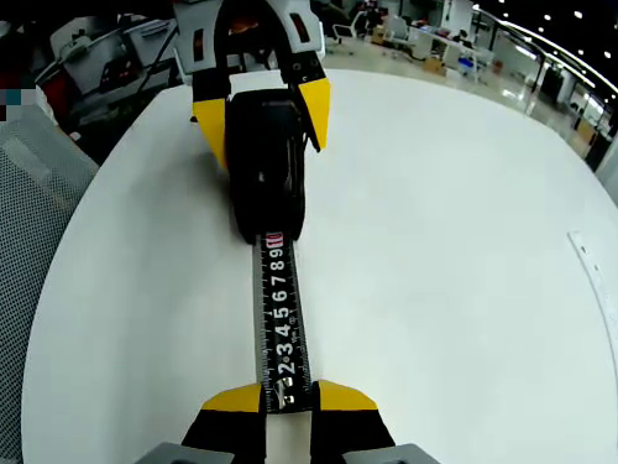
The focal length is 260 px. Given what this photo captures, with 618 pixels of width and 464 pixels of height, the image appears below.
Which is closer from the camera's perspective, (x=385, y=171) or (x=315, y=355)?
(x=315, y=355)

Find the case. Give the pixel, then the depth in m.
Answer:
[263, 171], 0.148 m

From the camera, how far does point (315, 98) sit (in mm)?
159

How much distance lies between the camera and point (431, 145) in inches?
10.96

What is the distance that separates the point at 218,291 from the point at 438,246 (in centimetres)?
15.9

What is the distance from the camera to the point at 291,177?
0.153 metres

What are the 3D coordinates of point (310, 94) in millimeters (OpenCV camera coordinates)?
(2, -91, 157)

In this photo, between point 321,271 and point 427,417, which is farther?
point 321,271

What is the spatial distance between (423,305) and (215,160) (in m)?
0.214

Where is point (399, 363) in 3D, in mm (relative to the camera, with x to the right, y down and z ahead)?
(52, 72, 128)

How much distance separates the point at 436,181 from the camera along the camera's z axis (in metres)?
0.233

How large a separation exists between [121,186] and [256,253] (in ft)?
0.557

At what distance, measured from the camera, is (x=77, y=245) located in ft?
0.528

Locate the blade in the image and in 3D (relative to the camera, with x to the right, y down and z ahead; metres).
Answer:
(277, 324), at (-0.016, 0.047, 0.125)

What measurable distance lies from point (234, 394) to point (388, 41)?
14.019 ft

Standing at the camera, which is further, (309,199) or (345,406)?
(309,199)

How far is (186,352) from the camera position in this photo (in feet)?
0.404

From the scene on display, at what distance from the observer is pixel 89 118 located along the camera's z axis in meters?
0.919

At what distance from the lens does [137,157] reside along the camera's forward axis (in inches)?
9.44
